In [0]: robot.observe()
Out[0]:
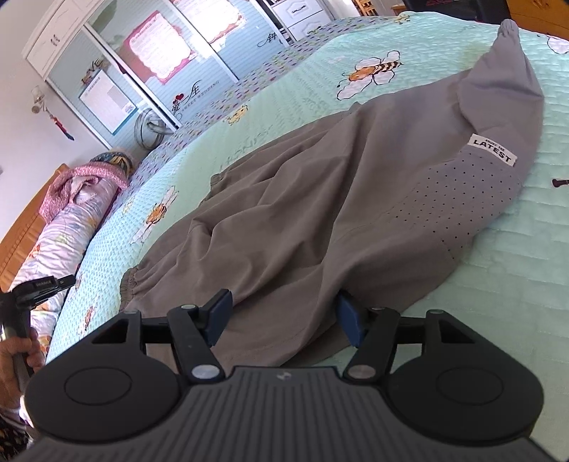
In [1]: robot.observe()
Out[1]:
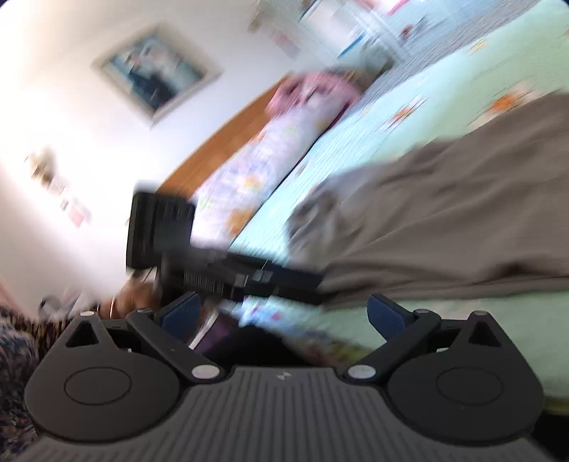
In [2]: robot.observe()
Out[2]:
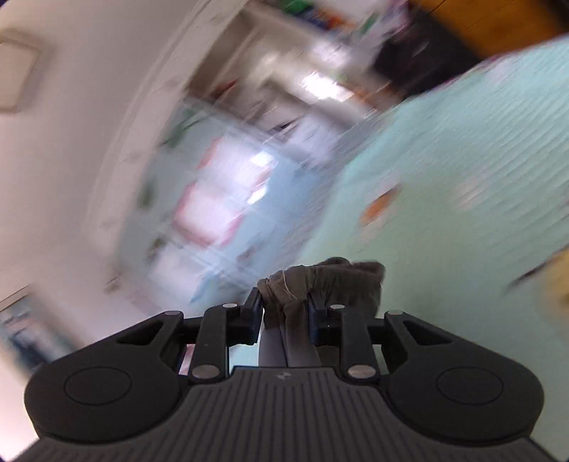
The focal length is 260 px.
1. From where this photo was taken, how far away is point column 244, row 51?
I'd estimate 266.1 centimetres.
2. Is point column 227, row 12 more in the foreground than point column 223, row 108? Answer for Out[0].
No.
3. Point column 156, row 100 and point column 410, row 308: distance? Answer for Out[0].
I'd say 263.1 centimetres.
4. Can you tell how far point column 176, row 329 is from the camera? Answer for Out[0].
Depth: 7.7 centimetres.
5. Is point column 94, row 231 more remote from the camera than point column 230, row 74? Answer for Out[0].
No.
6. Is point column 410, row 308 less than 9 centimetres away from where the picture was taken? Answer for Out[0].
No.
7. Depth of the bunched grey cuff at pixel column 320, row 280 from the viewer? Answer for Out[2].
The camera is 14.9 centimetres from the bunched grey cuff at pixel column 320, row 280.
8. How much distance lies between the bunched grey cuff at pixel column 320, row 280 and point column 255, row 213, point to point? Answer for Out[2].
I get 248.1 centimetres.
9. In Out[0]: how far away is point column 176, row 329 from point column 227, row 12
I'd say 249.5 centimetres.
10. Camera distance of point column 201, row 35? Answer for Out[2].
It's about 206.8 centimetres away.
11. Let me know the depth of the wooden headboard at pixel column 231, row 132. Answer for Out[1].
It's 173.4 centimetres away.
